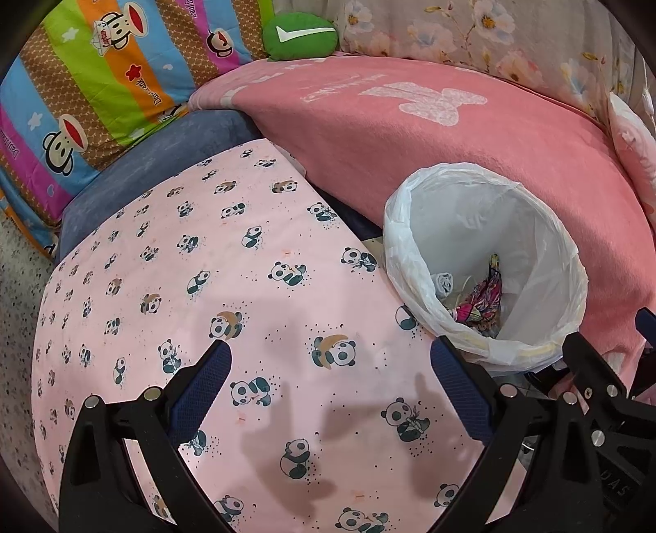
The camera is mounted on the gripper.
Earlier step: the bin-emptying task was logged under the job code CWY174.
Prompt: Can you estimate how far the spot at pixel (282, 440) is from the pink panda cloth at pixel (204, 287) in cm? Digits only.
Response: 17.1

Prompt: The pink panda cloth at pixel (204, 287) — depth in cm? Digits only.
Response: 24.5

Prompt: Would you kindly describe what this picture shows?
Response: Two black gripper arms with blue pads reach over a pink panda-print surface, beside a white-lined bin holding a little rubbish, with pink and colourful monkey-print fabrics behind.

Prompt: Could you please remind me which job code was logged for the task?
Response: CWY174

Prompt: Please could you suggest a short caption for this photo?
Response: Robot grippers near a lined bin and panda-print fabric

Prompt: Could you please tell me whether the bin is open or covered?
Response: Open

